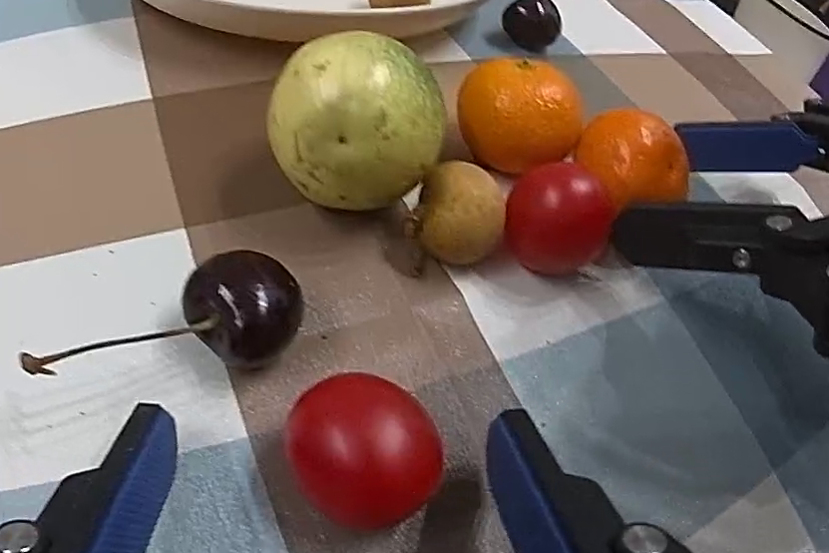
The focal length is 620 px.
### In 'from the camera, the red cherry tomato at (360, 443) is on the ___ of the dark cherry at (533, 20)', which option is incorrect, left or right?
right

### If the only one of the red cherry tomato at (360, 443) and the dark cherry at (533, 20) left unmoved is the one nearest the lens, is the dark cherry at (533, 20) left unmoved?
no

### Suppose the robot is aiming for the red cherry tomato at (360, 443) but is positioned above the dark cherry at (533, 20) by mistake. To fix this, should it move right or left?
left

